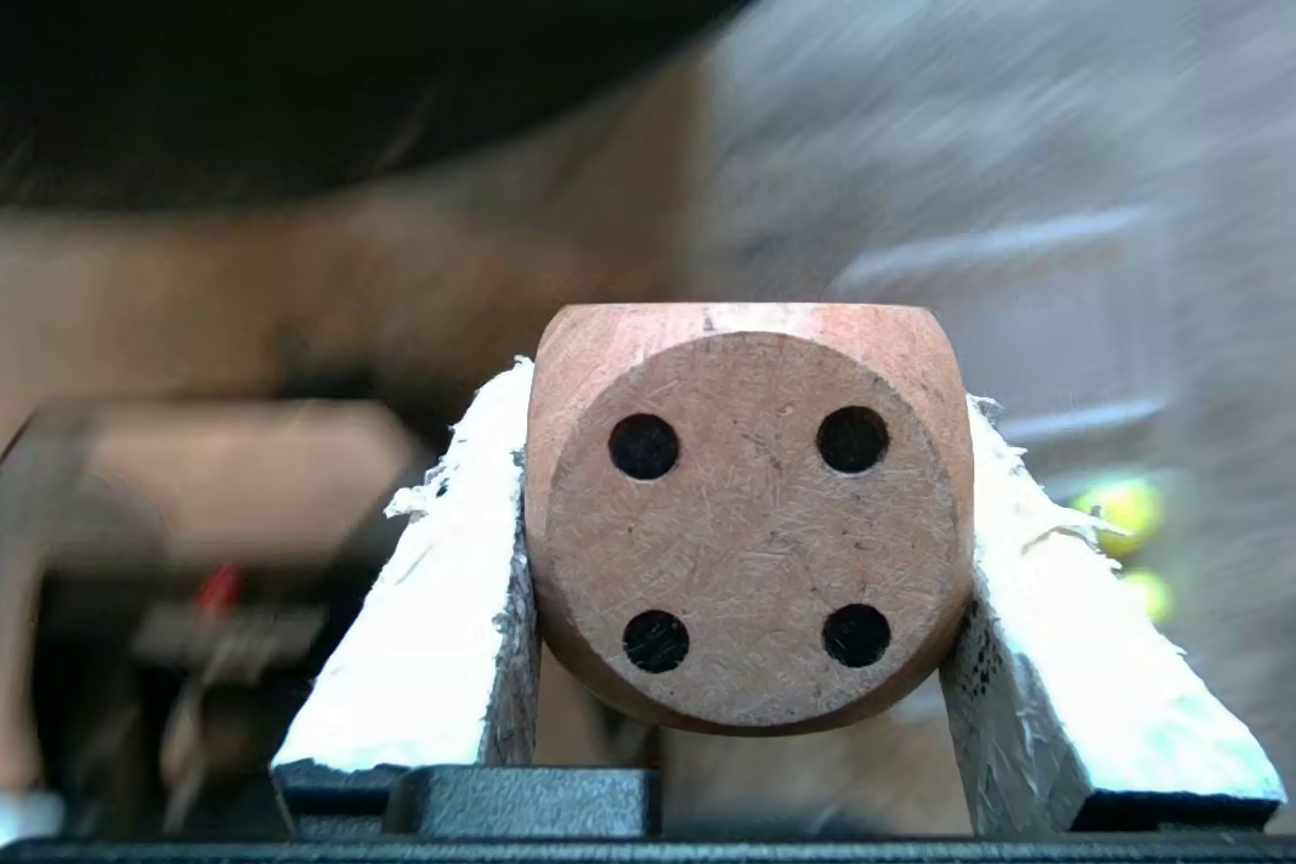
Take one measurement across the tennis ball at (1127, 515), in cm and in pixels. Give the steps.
Actual span ≈ 6.7 cm
Endpoints: (1107, 483), (1145, 543)
Apparent span = √((1145 − 1107)² + (543 − 483)²) = 71 px
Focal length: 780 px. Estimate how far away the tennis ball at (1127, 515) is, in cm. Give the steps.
Distance = focal length × actual span / apparent span = 780 × 6.7 / 71 = 73.6 cm
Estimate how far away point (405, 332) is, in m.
0.737
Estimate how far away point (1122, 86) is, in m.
0.672
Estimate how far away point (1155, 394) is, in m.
0.700
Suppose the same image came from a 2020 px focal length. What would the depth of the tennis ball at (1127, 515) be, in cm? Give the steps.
Distance = focal length × actual span / apparent span = 2020 × 6.7 / 71 = 190.6 cm
